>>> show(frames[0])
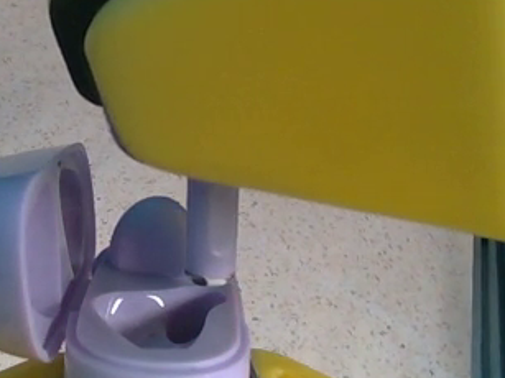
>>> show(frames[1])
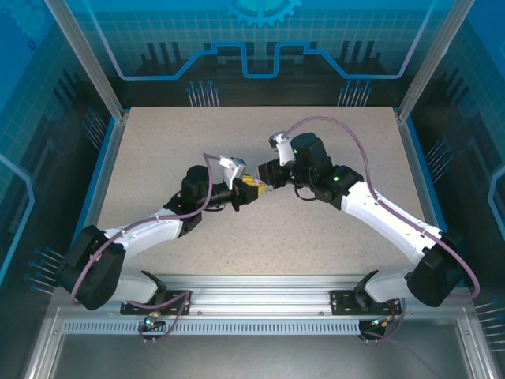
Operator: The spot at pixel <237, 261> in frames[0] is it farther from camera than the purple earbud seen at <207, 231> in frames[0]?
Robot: yes
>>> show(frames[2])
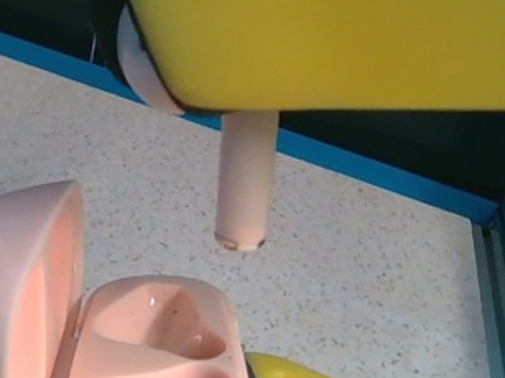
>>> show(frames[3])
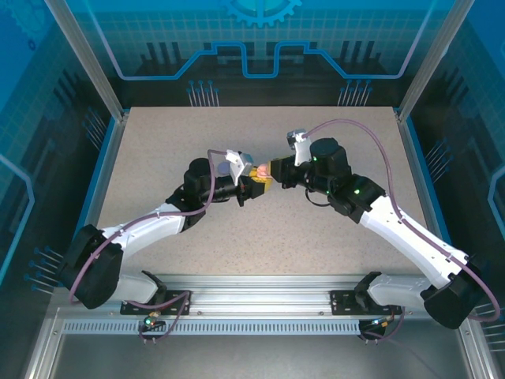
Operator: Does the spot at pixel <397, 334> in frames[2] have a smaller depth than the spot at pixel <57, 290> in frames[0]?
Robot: no
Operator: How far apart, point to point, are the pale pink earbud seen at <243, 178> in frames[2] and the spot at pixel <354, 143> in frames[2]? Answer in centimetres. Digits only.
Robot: 65.8
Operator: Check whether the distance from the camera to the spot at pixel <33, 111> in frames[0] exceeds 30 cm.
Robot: yes
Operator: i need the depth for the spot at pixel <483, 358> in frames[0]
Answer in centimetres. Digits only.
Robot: 50.8
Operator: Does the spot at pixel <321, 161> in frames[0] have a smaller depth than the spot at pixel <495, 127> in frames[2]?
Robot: yes
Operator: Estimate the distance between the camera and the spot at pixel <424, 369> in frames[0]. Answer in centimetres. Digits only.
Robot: 46.3
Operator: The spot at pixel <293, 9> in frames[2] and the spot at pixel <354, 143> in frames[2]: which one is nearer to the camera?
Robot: spot at pixel <293, 9> in frames[2]
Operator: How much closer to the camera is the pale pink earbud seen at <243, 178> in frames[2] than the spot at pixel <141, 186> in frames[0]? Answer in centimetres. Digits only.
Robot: 38.8
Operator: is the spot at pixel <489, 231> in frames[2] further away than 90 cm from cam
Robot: no
